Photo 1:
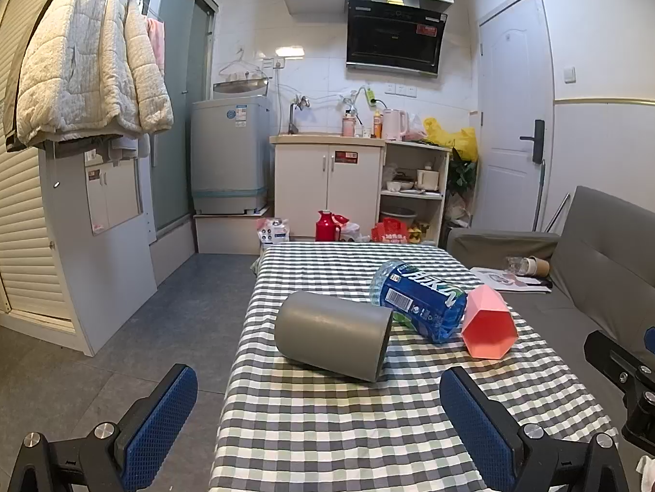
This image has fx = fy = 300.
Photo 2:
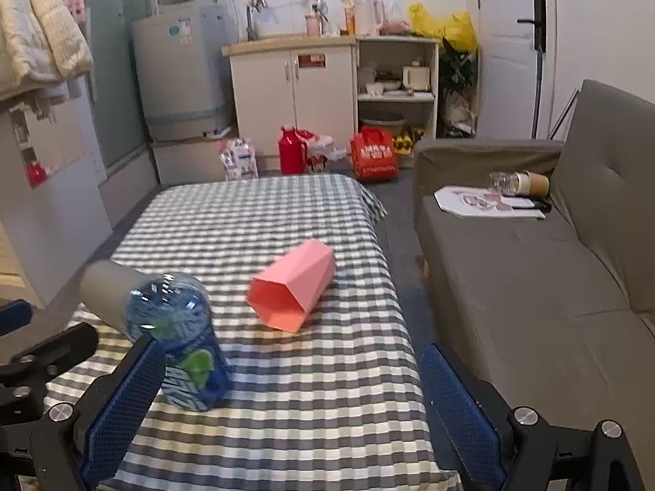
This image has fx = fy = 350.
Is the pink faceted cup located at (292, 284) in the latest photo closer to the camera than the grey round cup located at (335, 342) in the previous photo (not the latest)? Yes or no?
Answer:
no
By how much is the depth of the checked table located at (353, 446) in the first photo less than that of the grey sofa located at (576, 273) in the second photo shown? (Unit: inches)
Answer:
17.5 in
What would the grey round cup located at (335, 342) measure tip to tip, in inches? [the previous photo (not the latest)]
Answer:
about 4.1 in
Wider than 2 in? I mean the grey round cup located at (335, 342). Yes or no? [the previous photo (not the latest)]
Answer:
yes
